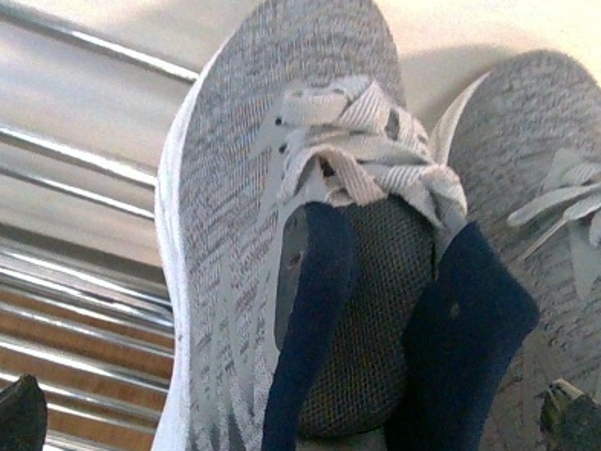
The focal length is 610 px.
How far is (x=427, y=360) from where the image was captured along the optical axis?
166mm

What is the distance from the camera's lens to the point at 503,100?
267 millimetres

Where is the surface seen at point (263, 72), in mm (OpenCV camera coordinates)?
(-14, -55, 224)

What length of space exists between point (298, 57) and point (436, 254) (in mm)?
94

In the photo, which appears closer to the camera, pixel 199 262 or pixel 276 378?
pixel 276 378

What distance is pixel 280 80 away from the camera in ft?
0.723

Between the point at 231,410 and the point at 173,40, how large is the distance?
0.202 metres

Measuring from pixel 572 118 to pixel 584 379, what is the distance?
4.65 inches

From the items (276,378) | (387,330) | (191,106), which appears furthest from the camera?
(191,106)

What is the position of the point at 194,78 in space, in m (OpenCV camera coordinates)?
(-0.052, -0.072, 0.302)

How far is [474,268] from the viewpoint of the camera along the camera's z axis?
0.518 feet

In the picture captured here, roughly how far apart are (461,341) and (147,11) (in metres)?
0.213

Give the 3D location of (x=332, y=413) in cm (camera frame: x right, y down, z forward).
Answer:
(0.9, 5.3, 17.2)

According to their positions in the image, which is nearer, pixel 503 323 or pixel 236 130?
pixel 503 323

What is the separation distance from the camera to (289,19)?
0.239 meters

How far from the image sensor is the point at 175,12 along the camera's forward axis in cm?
28.4

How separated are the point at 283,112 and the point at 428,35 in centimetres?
13.0

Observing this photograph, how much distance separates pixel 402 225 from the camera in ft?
0.578

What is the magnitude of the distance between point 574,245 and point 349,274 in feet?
0.322

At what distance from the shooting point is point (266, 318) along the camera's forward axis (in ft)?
0.498

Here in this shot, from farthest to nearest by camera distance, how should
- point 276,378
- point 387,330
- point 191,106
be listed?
point 191,106
point 387,330
point 276,378

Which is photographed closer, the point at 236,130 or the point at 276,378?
the point at 276,378

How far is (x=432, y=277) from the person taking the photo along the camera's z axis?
17.6 centimetres
